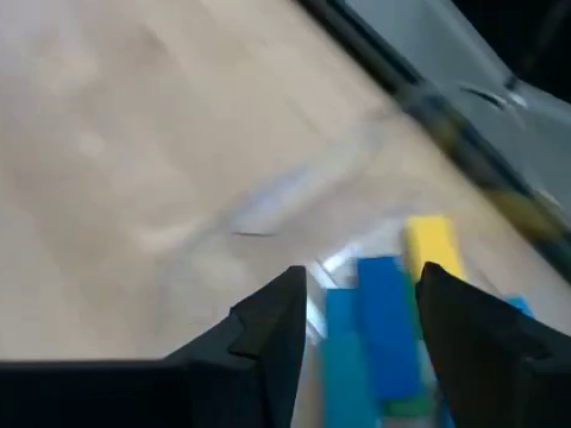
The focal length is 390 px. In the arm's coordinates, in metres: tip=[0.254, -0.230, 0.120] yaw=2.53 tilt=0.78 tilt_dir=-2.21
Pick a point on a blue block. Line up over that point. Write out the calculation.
Blue block: at (386, 325)
Spot straight below the gripper: (344, 329)
Gap right in the image ≈ 0.021 m
Gap up in the image ≈ 0.001 m
Image right, in the arm's axes = (cos(yaw), sin(yaw)) = (cos(2.53), sin(2.53)) = (-0.819, 0.574)
Image up, in the arm's axes = (-sin(yaw), cos(yaw)) = (-0.574, -0.819)
Move = gap right × image right + gap up × image up = 0.021 × (-0.819, 0.574) + 0.001 × (-0.574, -0.819) = (-0.018, 0.011) m
New position = tip + move = (0.254, -0.230) + (-0.018, 0.011) = (0.236, -0.219) m
Length of the move = √((-0.018)² + 0.011²) = 0.021 m
Lined up before the move (within 0.02 m)? 0.021 ≥ 0.02, so no
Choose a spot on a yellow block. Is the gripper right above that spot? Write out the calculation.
Yellow block: at (430, 233)
Spot straight below the gripper: (344, 329)
Gap right in the image ≈ 0.051 m
Gap up in the image ≈ 0.055 m
Image right, in the arm's axes = (cos(yaw), sin(yaw)) = (cos(2.53), sin(2.53)) = (-0.819, 0.574)
Image up, in the arm's axes = (-sin(yaw), cos(yaw)) = (-0.574, -0.819)
Move = gap right × image right + gap up × image up = 0.051 × (-0.819, 0.574) + 0.055 × (-0.574, -0.819) = (-0.073, -0.016) m
New position = tip + move = (0.254, -0.230) + (-0.073, -0.016) = (0.181, -0.246) m
Length of the move = √((-0.073)² + (-0.016)²) = 0.075 m
Lined up (within 0.02 m)? 0.075 ≥ 0.02, so no
